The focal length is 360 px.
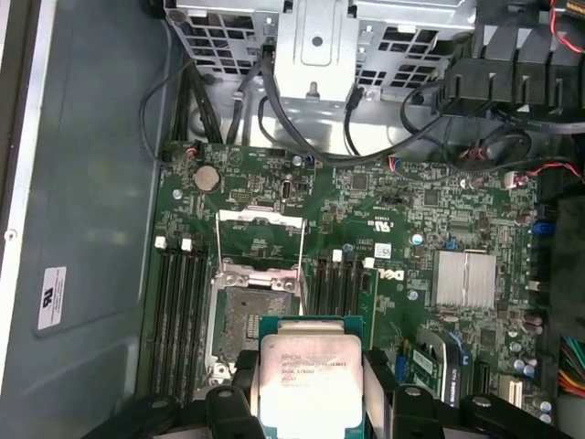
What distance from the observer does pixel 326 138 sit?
1.014 feet

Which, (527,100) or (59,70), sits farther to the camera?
(527,100)

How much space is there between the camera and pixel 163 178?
29.6cm

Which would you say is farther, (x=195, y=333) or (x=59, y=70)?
(x=195, y=333)

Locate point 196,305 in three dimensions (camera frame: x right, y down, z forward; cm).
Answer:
(-7.4, 6.4, 28.5)

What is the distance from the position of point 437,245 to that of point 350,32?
0.559 ft

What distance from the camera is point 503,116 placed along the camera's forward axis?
0.23 meters

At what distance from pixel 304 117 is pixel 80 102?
176 mm

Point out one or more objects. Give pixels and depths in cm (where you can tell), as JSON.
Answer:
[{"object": "silver finned heat sink", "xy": [464, 278], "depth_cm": 27.5}, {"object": "cpu cover", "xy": [261, 218]}]

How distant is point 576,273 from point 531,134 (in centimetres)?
11.8

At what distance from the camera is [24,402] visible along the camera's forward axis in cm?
16.9

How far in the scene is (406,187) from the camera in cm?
29.1

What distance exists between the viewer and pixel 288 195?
0.28 metres

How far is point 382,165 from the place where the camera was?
11.54 inches

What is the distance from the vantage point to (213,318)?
285 millimetres

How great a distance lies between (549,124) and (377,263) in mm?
145

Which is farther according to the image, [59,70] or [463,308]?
[463,308]

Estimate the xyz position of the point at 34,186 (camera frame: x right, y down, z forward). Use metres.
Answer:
(-0.114, -0.017, 0.160)
